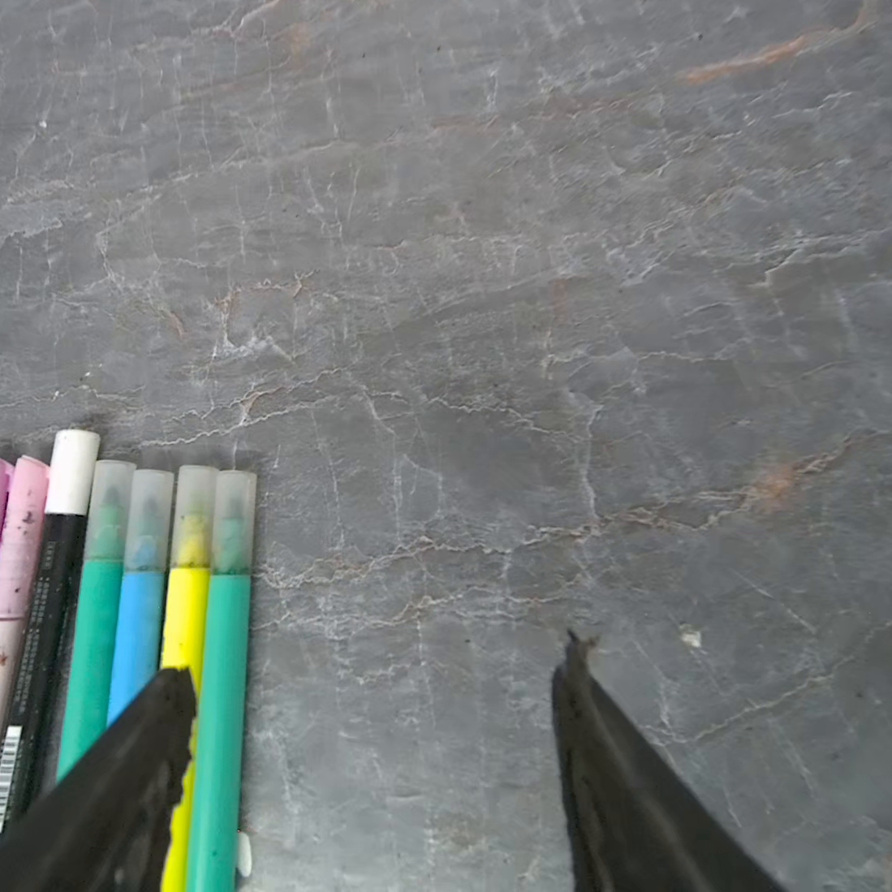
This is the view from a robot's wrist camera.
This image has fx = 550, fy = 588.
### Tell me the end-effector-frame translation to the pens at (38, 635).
Using the gripper's own axes, the move from the fingertips to the pens at (38, 635) is 4.7 in left, 3.1 in down and 3.2 in forward.

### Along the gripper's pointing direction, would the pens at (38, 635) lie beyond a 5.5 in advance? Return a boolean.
false

